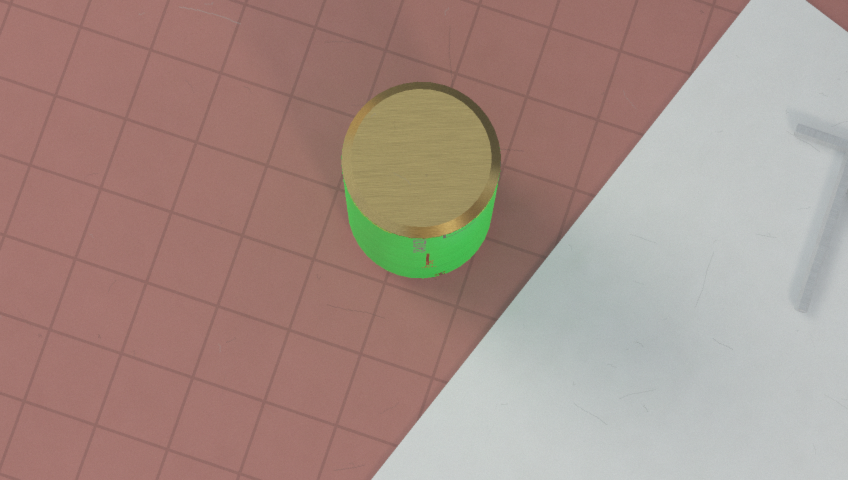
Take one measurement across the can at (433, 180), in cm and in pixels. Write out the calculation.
Physical span: about 6.4 cm
Edge pixels: (344, 180), (498, 180)
Apparent span = 498 - 344 = 154 px
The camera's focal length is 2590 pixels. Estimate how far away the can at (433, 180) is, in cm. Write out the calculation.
Depth = focal length * physical span / apparent span = 2590 * 6.4 / 154 = 107.6 cm
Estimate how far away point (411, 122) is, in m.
1.07
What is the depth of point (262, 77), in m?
1.20
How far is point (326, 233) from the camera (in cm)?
118.5
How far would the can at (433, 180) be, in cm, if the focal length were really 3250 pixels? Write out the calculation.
Depth = focal length * physical span / apparent span = 3250 * 6.4 / 154 = 135.1 cm
